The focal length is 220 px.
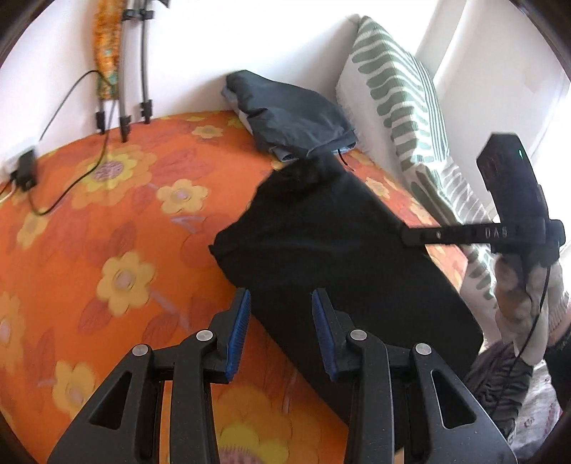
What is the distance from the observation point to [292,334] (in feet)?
0.463

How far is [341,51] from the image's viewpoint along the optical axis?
457 mm

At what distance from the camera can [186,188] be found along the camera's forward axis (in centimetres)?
25.5

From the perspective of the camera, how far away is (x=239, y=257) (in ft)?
0.557

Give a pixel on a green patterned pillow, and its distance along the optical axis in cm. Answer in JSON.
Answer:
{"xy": [400, 107], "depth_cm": 42.1}

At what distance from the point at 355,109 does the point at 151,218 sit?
0.538 m

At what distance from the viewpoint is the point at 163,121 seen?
353 millimetres

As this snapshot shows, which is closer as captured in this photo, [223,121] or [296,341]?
[296,341]

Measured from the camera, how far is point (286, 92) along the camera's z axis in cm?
42.1

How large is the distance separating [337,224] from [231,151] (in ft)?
0.808

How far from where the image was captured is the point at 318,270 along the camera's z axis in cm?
15.3

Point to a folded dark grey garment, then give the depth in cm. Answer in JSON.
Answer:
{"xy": [293, 118], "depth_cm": 36.9}

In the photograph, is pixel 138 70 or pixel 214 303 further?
pixel 138 70

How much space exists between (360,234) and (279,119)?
0.278 metres

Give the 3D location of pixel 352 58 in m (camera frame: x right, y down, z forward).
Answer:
(0.193, -0.477, 0.432)

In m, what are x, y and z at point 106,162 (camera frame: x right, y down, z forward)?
(-0.268, -0.111, 0.245)

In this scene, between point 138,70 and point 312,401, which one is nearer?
point 312,401

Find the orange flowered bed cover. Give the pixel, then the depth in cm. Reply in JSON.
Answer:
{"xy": [107, 214], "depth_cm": 19.6}

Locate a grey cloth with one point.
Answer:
(500,386)

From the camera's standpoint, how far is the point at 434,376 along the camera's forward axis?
0.049m

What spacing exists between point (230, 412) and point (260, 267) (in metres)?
0.117
